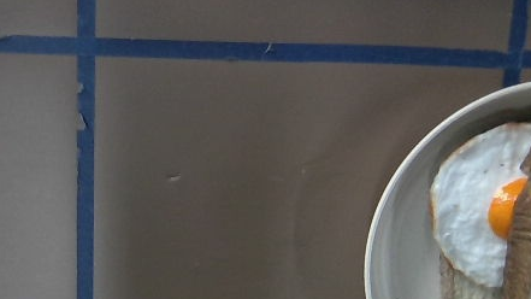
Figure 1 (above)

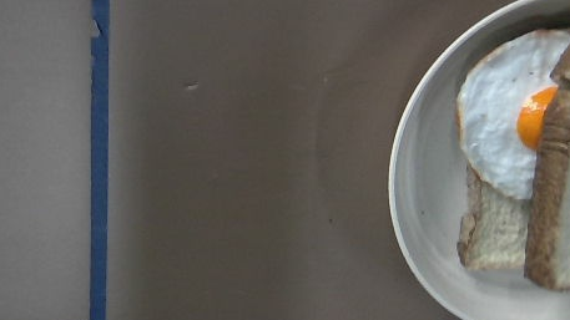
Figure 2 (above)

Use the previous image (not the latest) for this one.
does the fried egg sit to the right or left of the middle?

Right

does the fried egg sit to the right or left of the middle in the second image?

Right

